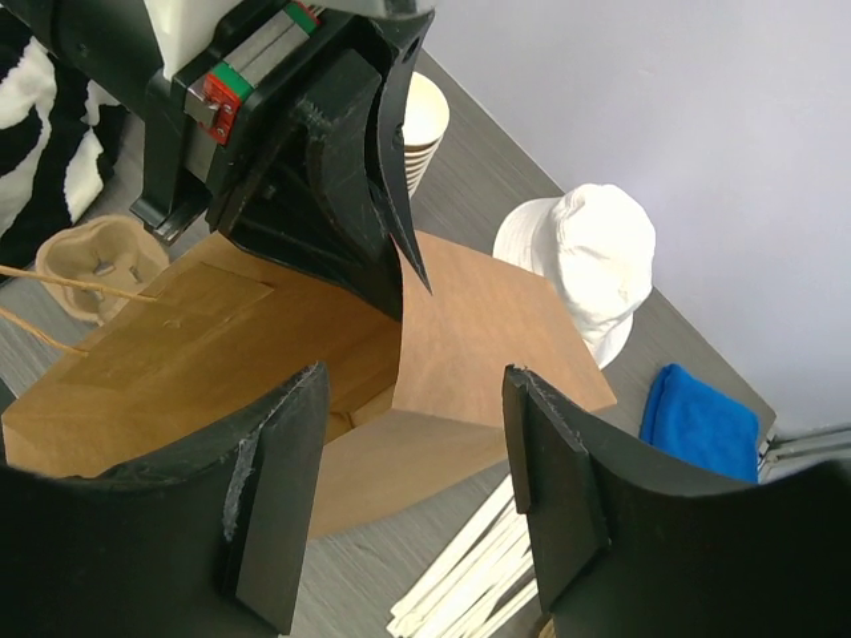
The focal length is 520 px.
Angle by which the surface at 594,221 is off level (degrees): 15
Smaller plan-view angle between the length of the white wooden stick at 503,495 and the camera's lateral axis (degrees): 45
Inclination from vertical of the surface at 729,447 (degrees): 88
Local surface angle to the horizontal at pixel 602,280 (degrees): 32
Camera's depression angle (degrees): 61
